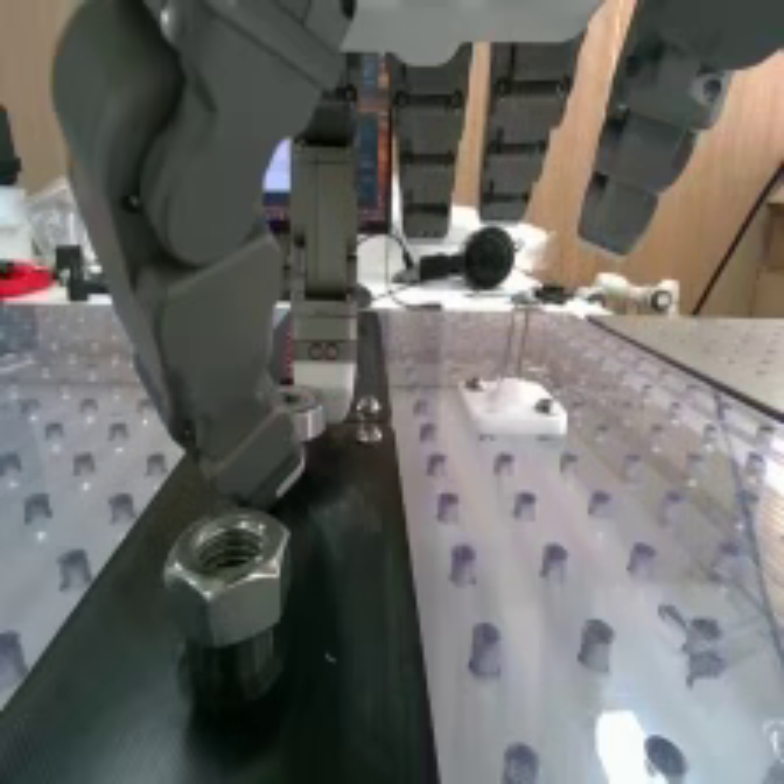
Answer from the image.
Operator: Please check if the shiny steel hex nut near [225, 579]'s width goes beyond 0.04 meters. (yes/no)
Robot: no
